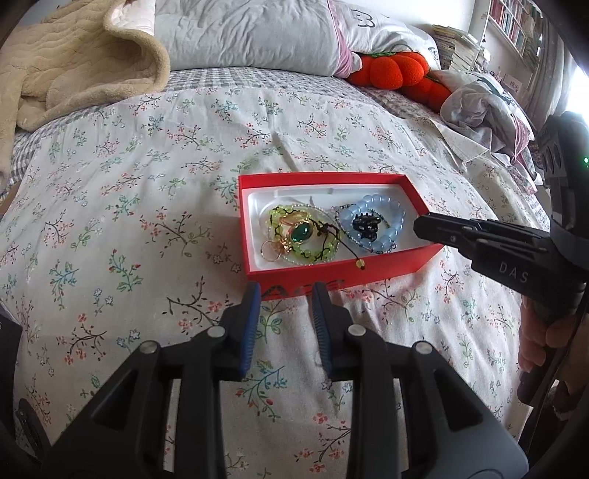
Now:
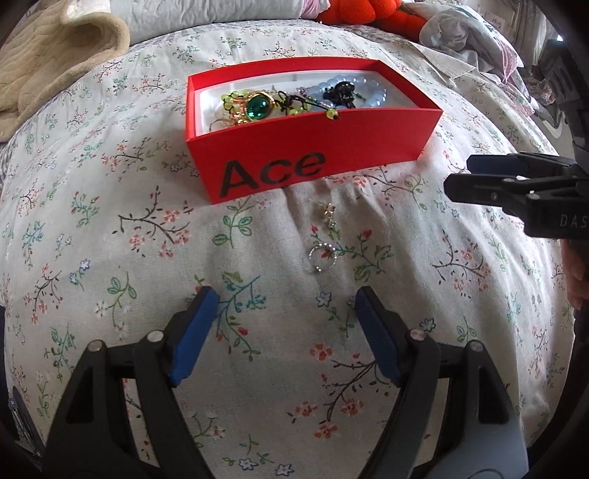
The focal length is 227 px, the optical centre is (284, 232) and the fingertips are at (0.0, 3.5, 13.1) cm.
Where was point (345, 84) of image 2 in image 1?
[373, 217]
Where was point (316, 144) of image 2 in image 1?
[341, 276]
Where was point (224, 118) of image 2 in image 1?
[271, 238]
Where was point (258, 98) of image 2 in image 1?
[302, 225]
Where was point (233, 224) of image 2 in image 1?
[267, 323]
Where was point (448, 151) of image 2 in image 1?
[445, 260]
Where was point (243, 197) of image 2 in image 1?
[275, 300]
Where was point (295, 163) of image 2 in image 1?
[321, 282]
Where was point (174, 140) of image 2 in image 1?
[215, 228]
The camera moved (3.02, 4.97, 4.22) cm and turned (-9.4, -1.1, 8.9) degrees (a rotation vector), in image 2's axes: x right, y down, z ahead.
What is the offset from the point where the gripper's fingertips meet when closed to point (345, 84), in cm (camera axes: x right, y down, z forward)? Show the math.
Same point in image 1: (373, 217)
Lens distortion: too large to triangulate
Estimated depth ≈ 13.0 cm
Right of the camera ≈ 4.3 cm
Down from the camera ≈ -10.3 cm
From the fingertips = (right, down, depth) - fingertips = (4.3, -10.3, 13.0) - (0.0, 3.5, 13.1) = (4.3, -13.8, -0.1) cm
Is that point where the fingertips would close? no
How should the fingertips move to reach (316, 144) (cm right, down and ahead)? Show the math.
Same point in image 1: (341, 276)
Lens distortion: too large to triangulate
Estimated depth ≈ 12.7 cm
Right of the camera ≈ 1.9 cm
Down from the camera ≈ -5.2 cm
From the fingertips = (right, down, depth) - fingertips = (1.9, -5.2, 12.7) - (0.0, 3.5, 13.1) = (1.9, -8.7, -0.4) cm
Is that point where the fingertips would close? no
